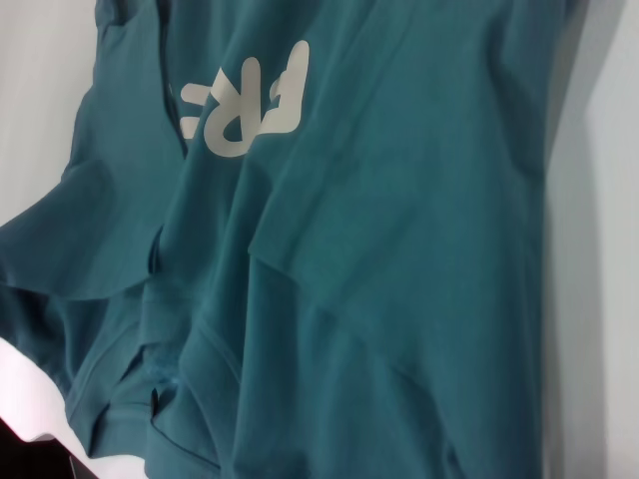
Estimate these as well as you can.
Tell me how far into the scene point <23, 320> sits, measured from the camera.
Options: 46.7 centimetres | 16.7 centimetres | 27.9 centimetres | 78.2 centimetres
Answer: 46.7 centimetres
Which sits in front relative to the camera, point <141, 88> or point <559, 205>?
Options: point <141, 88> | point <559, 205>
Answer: point <559, 205>
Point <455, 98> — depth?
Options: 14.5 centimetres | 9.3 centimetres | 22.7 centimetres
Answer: 22.7 centimetres
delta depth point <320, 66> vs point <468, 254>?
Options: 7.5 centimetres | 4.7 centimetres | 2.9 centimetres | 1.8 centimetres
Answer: 7.5 centimetres
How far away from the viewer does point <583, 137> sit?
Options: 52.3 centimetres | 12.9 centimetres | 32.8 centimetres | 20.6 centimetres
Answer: 20.6 centimetres
